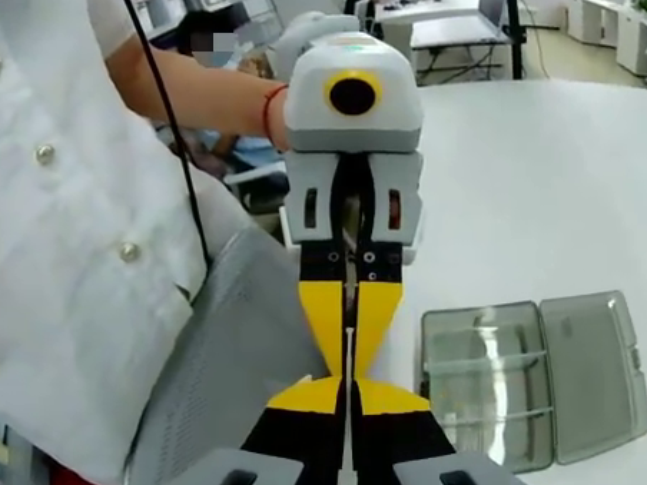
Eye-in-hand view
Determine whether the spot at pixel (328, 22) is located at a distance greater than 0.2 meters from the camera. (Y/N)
N
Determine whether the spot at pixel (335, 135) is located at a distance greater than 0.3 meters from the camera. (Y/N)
N
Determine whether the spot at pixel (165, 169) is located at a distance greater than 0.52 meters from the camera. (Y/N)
N
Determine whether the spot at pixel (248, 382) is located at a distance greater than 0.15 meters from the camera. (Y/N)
Y
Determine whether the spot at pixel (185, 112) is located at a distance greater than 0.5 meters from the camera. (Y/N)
N
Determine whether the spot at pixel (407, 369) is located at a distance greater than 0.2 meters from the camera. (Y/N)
Y
